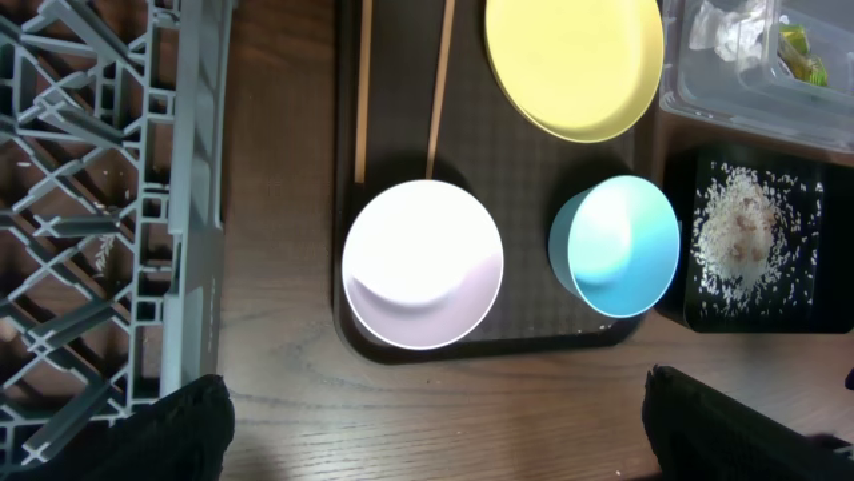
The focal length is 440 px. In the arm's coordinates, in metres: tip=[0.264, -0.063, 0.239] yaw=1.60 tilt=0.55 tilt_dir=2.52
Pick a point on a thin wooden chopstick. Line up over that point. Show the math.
Thin wooden chopstick: pixel (443, 48)
Going straight down, the gripper lands at: (314, 277)
Offset right in the image ≈ 0.100 m
Offset up in the image ≈ 0.182 m
Image right, in the arm's axes = (cos(yaw), sin(yaw)) = (cos(1.60), sin(1.60)) = (-0.029, 1.000)
Image up, in the arm's axes = (-sin(yaw), cos(yaw)) = (-1.000, -0.029)
Move = offset right × image right + offset up × image up = 0.100 × (-0.029, 1.000) + 0.182 × (-1.000, -0.029) = (-0.185, 0.095) m
Goal = tip + move = (0.264, -0.063) + (-0.185, 0.095) = (0.079, 0.032) m
Distance to move = √((-0.185)² + 0.095²) = 0.208 m
Already lined up (within 0.02 m)? 0.208 ≥ 0.02, so no
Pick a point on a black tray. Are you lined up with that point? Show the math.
Black tray: pixel (523, 169)
Going straight down, the gripper lands at: (314, 277)
Offset right in the image ≈ 0.178 m
Offset up in the image ≈ 0.090 m
Image right, in the arm's axes = (cos(yaw), sin(yaw)) = (cos(1.60), sin(1.60)) = (-0.029, 1.000)
Image up, in the arm's axes = (-sin(yaw), cos(yaw)) = (-1.000, -0.029)
Move = offset right × image right + offset up × image up = 0.178 × (-0.029, 1.000) + 0.090 × (-1.000, -0.029) = (-0.095, 0.175) m
Goal = tip + move = (0.264, -0.063) + (-0.095, 0.175) = (0.169, 0.112) m
Distance to move = √((-0.095)² + 0.175²) = 0.199 m
Lined up (within 0.02 m)? 0.199 ≥ 0.02, so no
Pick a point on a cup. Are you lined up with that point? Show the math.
Cup: pixel (615, 227)
Going straight down, the gripper lands at: (314, 277)
Offset right in the image ≈ 0.271 m
Offset up in the image ≈ 0.039 m
Image right, in the arm's axes = (cos(yaw), sin(yaw)) = (cos(1.60), sin(1.60)) = (-0.029, 1.000)
Image up, in the arm's axes = (-sin(yaw), cos(yaw)) = (-1.000, -0.029)
Move = offset right × image right + offset up × image up = 0.271 × (-0.029, 1.000) + 0.039 × (-1.000, -0.029) = (-0.047, 0.270) m
Goal = tip + move = (0.264, -0.063) + (-0.047, 0.270) = (0.217, 0.207) m
Distance to move = √((-0.047)² + 0.270²) = 0.274 m
Lined up (within 0.02 m)? 0.274 ≥ 0.02, so no
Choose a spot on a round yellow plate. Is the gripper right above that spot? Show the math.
Round yellow plate: pixel (577, 48)
Going straight down, the gripper lands at: (314, 277)
Offset right in the image ≈ 0.230 m
Offset up in the image ≈ 0.201 m
Image right, in the arm's axes = (cos(yaw), sin(yaw)) = (cos(1.60), sin(1.60)) = (-0.029, 1.000)
Image up, in the arm's axes = (-sin(yaw), cos(yaw)) = (-1.000, -0.029)
Move = offset right × image right + offset up × image up = 0.230 × (-0.029, 1.000) + 0.201 × (-1.000, -0.029) = (-0.208, 0.224) m
Goal = tip + move = (0.264, -0.063) + (-0.208, 0.224) = (0.056, 0.161) m
Distance to move = √((-0.208)² + 0.224²) = 0.306 m
Lined up (within 0.02 m)? 0.306 ≥ 0.02, so no
